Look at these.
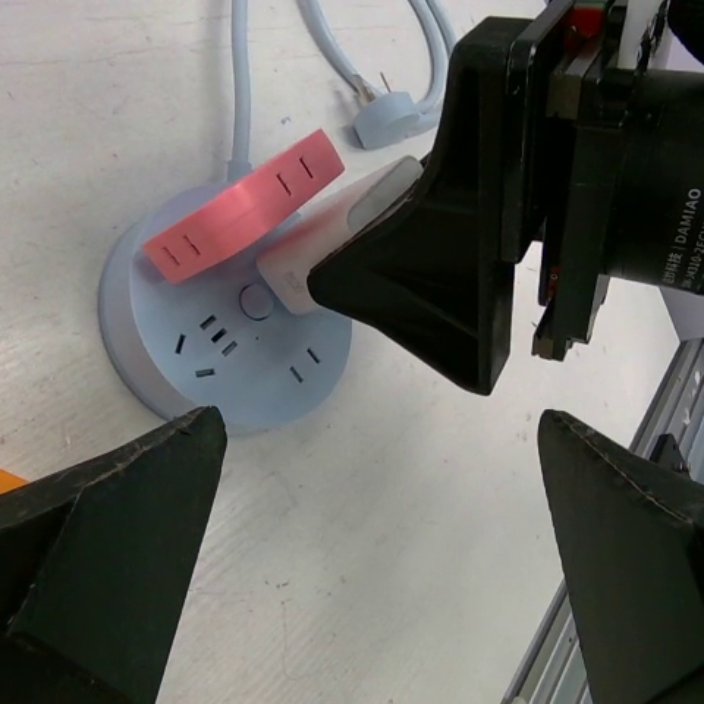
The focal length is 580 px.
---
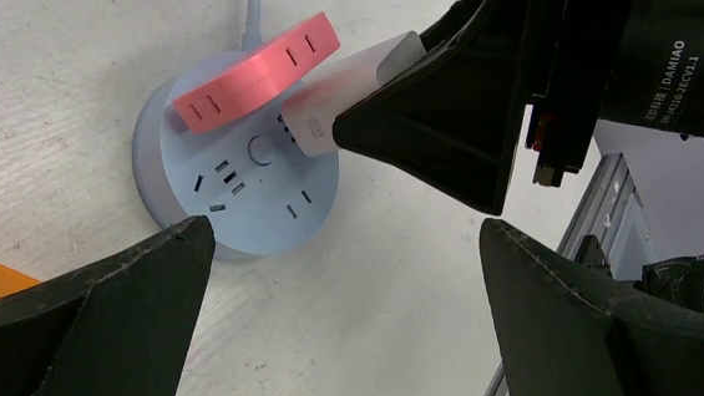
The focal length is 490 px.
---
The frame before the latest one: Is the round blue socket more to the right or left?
left

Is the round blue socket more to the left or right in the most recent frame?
left

